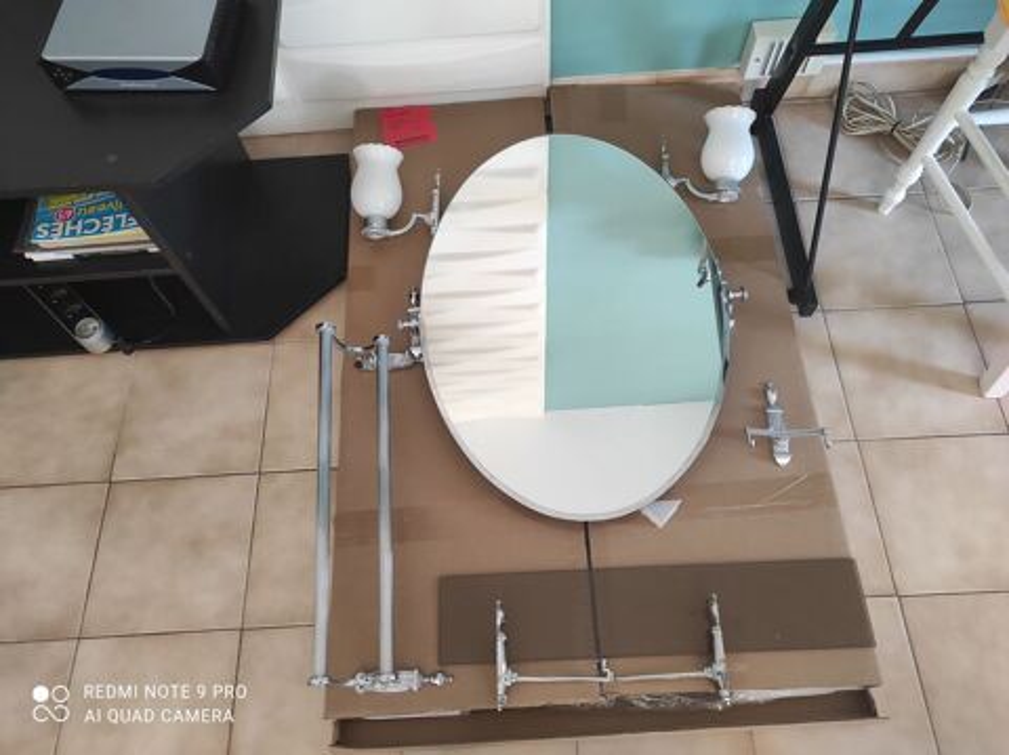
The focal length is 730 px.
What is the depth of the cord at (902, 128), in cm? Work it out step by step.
Opposite edges: (845, 106), (964, 155)
True size ~ 33.5 cm
Size in pixels = sqrt((964 - 845)**2 + (155 - 106)**2) = 129 px
Depth = focal length * true size / size in pixels = 730 * 33.5 / 129 = 189.6 cm
